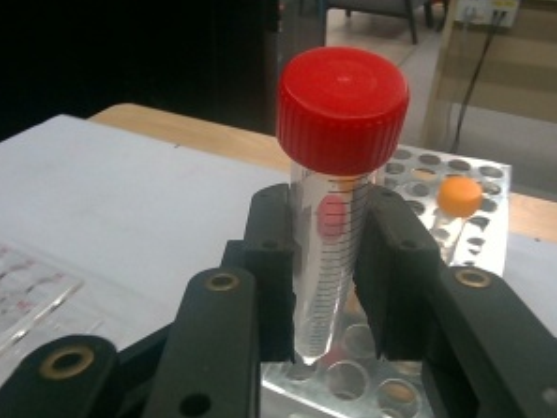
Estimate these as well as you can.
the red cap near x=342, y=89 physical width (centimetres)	1.8
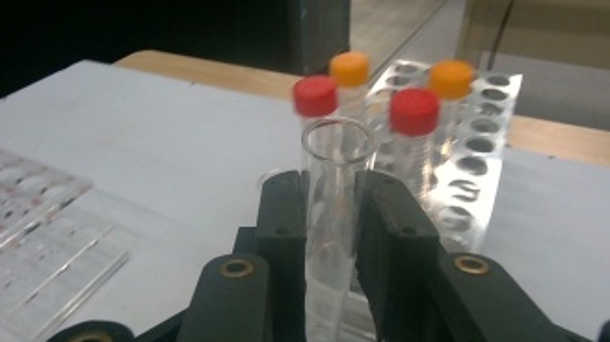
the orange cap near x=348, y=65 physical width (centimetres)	2.0
